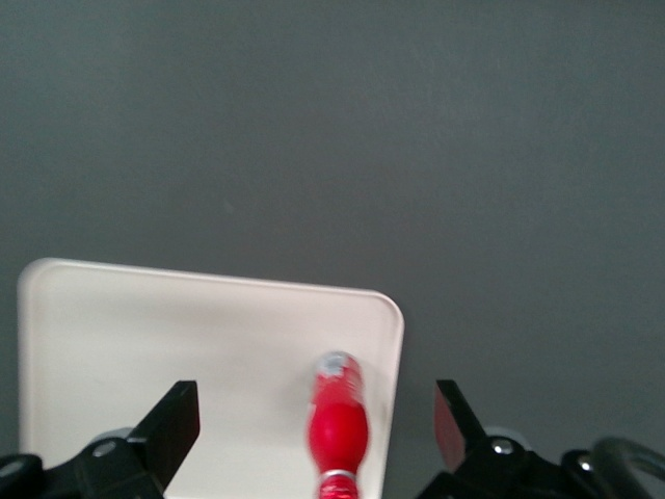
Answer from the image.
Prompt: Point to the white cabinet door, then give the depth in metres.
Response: White cabinet door not visible.

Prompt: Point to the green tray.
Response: Green tray not found.

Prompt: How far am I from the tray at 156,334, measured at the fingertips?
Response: 0.300 meters.

